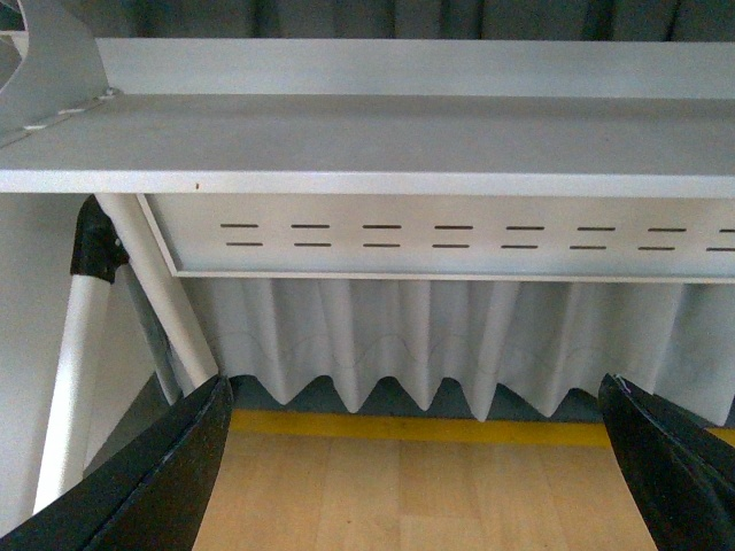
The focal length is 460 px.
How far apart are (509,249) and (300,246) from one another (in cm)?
27.9

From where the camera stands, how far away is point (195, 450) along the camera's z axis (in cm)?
8.3

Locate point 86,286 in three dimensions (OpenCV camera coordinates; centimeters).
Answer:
(-33.3, 0.5, 54.1)

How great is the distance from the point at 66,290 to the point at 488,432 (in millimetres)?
714

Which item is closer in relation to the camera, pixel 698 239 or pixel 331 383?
pixel 698 239

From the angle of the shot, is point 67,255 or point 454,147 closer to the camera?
point 454,147

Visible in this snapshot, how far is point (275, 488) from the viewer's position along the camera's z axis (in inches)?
29.25

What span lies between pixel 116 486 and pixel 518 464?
0.83m

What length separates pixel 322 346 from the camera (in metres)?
0.78

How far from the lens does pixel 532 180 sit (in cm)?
35.9

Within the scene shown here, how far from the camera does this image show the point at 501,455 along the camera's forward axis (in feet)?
2.63

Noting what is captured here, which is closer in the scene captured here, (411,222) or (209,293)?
(411,222)

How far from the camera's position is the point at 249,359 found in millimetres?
776

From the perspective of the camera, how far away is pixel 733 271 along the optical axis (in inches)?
25.79

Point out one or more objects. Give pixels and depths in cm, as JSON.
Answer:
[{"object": "slanted white strut", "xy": [160, 297], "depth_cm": 59.1}, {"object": "black joint", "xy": [98, 241], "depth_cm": 55.5}, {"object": "white tube leg", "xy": [72, 379], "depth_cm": 48.4}]

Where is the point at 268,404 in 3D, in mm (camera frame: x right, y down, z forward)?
(-188, 233, 873)

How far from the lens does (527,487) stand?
0.74 m

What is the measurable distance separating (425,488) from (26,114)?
2.373 ft
